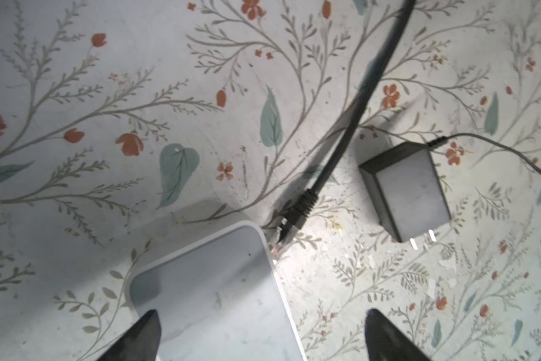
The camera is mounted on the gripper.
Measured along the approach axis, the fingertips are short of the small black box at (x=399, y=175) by 6.7 centimeters.
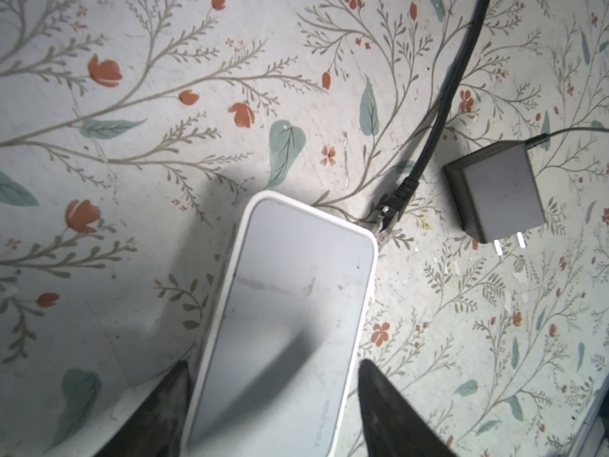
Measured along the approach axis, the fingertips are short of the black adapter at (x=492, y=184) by 8.8 centimeters.
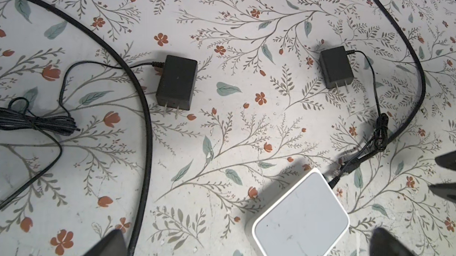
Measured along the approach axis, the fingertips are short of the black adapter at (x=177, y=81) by 18.4 centimeters.
